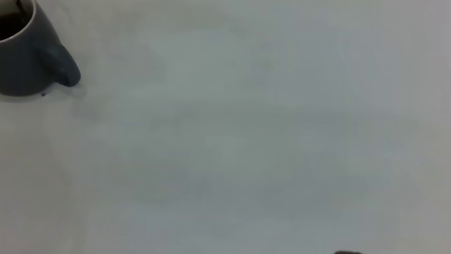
The real width of the handle @ (56, 60) is roughly 0.03 m.
The longest visible dimension of the handle @ (56, 60) is 0.06 m.
